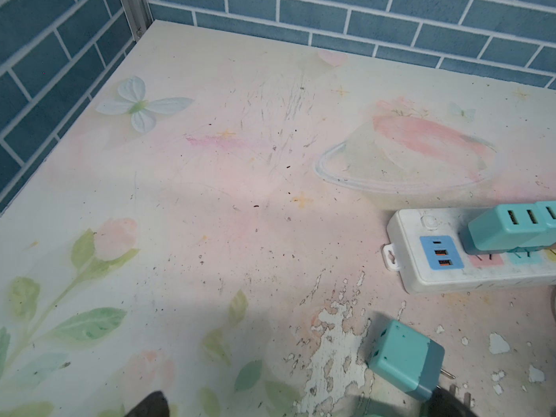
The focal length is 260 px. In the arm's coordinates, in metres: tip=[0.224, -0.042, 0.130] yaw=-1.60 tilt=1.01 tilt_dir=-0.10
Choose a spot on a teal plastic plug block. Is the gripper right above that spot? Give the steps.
Teal plastic plug block: pixel (407, 356)
Where the gripper would land: (272, 410)
Gap right in the image ≈ 0.102 m
Gap up in the image ≈ 0.033 m
Image right, in the arm's axes = (cos(yaw), sin(yaw)) = (cos(-1.60), sin(-1.60)) = (-0.029, -1.000)
Image up, in the arm's axes = (-sin(yaw), cos(yaw)) = (1.000, -0.029)
Move = gap right × image right + gap up × image up = 0.102 × (-0.029, -1.000) + 0.033 × (1.000, -0.029) = (0.030, -0.103) m
Target = tip + move = (0.224, -0.042) + (0.030, -0.103) = (0.254, -0.145) m
Distance to move = √(0.030² + (-0.103)²) = 0.107 m
Lined up (within 0.02 m)? 0.107 ≥ 0.02, so no
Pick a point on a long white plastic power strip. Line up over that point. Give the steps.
Long white plastic power strip: pixel (544, 267)
Where the gripper would land: (272, 410)
Gap right in the image ≈ 0.258 m
Gap up in the image ≈ 0.111 m
Image right, in the arm's axes = (cos(yaw), sin(yaw)) = (cos(-1.60), sin(-1.60)) = (-0.029, -1.000)
Image up, in the arm's axes = (-sin(yaw), cos(yaw)) = (1.000, -0.029)
Move = gap right × image right + gap up × image up = 0.258 × (-0.029, -1.000) + 0.111 × (1.000, -0.029) = (0.104, -0.261) m
Target = tip + move = (0.224, -0.042) + (0.104, -0.261) = (0.328, -0.303) m
Distance to move = √(0.104² + (-0.261)²) = 0.281 m
Lined up before moving (within 0.02 m)? 0.281 ≥ 0.02, so no
